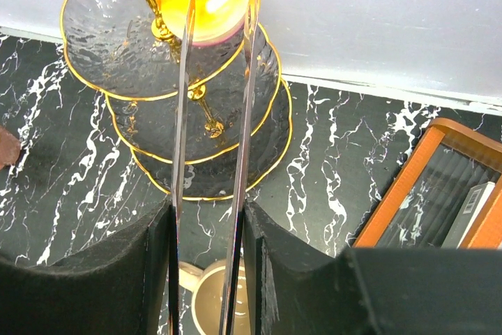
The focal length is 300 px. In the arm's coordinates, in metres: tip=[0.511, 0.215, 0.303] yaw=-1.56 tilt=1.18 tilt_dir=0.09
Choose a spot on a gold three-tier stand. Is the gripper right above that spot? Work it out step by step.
Gold three-tier stand: pixel (111, 53)
Spot straight below the gripper: (252, 242)
Offset right in the image ≈ -0.087 m
Offset up in the image ≈ 0.131 m
Image right, in the arm's axes = (cos(yaw), sin(yaw)) = (cos(-1.56), sin(-1.56)) = (0.011, -1.000)
Image up, in the arm's axes = (-sin(yaw), cos(yaw)) = (1.000, 0.011)
Move = offset right · image right + offset up · image up = -0.087 · (0.011, -1.000) + 0.131 · (1.000, 0.011) = (0.130, 0.088) m
Goal = tip + move = (0.511, 0.215) + (0.130, 0.088) = (0.641, 0.303) m
Distance to move = √(0.130² + 0.088²) = 0.157 m
Lined up (within 0.02 m)? 0.157 ≥ 0.02, so no
